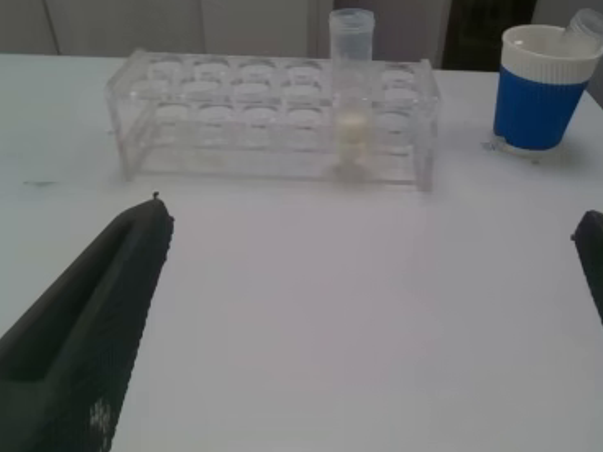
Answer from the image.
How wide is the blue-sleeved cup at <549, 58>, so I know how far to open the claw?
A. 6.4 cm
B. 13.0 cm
A
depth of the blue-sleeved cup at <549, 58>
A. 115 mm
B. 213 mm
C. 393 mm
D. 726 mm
C
